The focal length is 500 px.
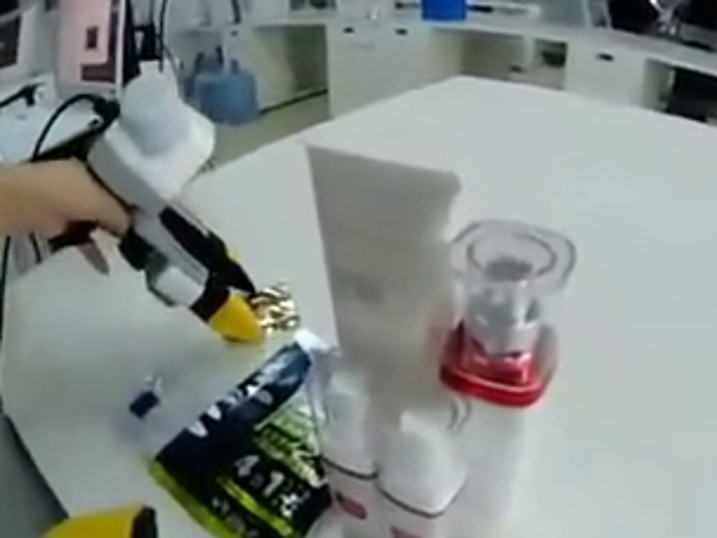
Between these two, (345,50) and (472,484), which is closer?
(472,484)

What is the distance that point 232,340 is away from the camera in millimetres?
373

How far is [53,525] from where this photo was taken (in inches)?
9.50

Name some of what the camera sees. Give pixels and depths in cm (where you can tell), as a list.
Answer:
- red collar (501, 352): 15.3 cm
- green sachet (253, 447): 28.5 cm
- small clear packet (147, 411)
- white tube (383, 281): 17.2 cm

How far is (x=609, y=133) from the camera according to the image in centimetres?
75.8

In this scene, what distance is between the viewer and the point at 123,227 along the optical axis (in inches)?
11.69

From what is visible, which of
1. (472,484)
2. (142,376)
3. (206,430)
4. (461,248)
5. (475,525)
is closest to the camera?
(461,248)

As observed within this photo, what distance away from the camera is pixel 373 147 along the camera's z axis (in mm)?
723

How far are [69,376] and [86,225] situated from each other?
0.14 m

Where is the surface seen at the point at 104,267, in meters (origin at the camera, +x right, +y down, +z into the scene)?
(-0.209, -0.003, 0.369)

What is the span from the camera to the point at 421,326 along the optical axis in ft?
0.56

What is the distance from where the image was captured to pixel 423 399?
0.16m

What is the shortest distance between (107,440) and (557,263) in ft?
1.01

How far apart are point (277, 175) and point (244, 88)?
2993 millimetres

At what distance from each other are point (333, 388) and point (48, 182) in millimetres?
232

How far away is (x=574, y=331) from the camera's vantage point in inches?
13.72

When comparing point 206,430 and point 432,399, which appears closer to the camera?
point 432,399

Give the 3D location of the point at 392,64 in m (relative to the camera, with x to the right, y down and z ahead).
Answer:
(0.167, -1.188, 2.716)
